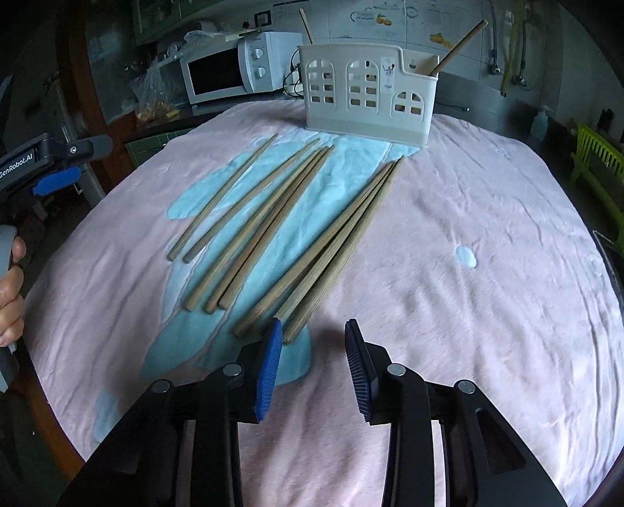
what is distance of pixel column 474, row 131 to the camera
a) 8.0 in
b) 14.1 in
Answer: b
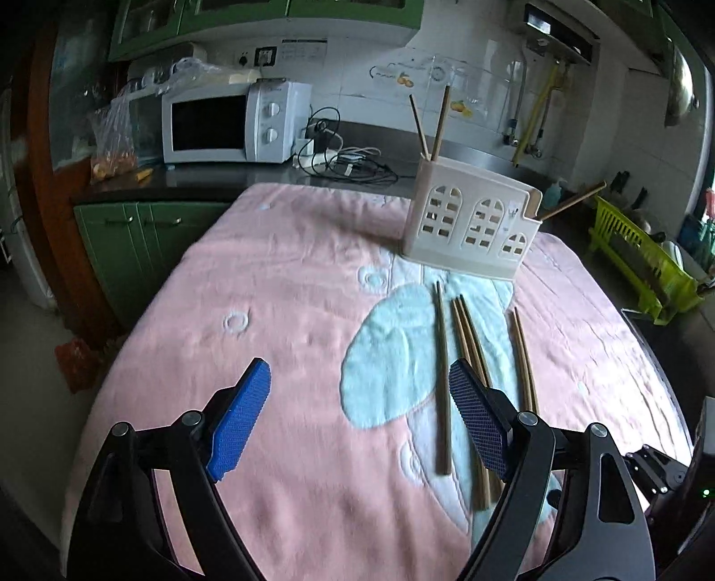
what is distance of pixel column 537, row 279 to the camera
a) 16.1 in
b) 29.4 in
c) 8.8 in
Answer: a
